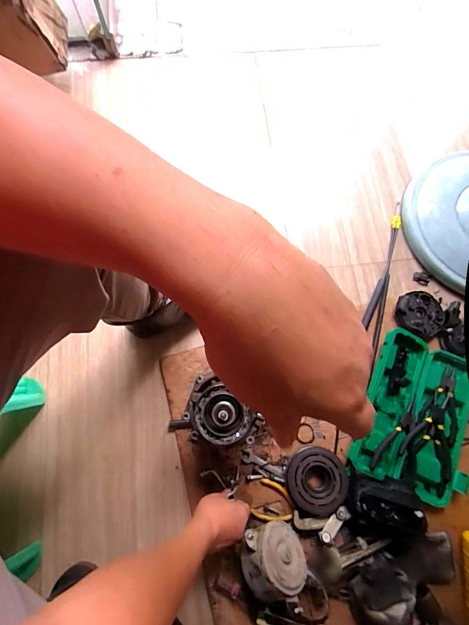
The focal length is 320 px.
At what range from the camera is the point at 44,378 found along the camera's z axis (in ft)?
2.238

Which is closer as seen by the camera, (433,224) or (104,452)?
(104,452)

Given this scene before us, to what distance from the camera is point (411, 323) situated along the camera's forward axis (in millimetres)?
696

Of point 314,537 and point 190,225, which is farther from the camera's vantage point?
point 314,537

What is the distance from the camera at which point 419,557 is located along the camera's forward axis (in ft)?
1.810

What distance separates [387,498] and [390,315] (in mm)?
365

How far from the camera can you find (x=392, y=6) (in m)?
1.094

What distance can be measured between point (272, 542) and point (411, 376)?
1.367 ft

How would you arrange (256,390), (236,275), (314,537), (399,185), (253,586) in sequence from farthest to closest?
(399,185)
(314,537)
(253,586)
(256,390)
(236,275)

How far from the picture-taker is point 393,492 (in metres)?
0.564

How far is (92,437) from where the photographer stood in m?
0.641

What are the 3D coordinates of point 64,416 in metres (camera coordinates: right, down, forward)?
(-0.353, 0.216, 0.659)

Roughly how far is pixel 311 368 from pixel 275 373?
0.053ft

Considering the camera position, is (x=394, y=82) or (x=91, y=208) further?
(x=394, y=82)

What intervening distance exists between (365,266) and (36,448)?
81.1cm

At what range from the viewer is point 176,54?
0.916m

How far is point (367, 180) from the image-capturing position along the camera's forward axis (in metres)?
0.865

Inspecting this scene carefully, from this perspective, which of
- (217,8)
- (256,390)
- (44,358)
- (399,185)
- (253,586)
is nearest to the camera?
(256,390)

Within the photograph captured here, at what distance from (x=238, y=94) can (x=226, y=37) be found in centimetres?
20.2

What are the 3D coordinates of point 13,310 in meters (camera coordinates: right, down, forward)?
(-0.185, -0.002, 0.265)

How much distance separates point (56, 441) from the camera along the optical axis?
0.636 metres

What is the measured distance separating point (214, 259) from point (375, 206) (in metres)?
0.799

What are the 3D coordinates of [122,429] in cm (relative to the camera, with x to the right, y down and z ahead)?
(-22.9, 24.0, 64.7)
